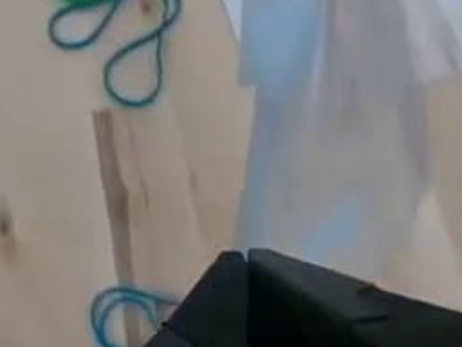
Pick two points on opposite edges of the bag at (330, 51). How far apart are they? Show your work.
Physical size ≈ 12.3 cm
Opposite edges: (242, 34), (449, 76)
Apparent size = √((449 - 242)² + (76 - 34)²) = 211 px
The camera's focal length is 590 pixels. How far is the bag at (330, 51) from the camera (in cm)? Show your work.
Depth = focal length × physical size / apparent size = 590 × 12.3 / 211 = 34.4 cm
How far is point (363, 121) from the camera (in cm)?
32.5
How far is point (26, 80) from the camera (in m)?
0.311
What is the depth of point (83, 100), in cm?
31.1
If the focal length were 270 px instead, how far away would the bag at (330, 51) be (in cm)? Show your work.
Depth = focal length × physical size / apparent size = 270 × 12.3 / 211 = 15.7 cm
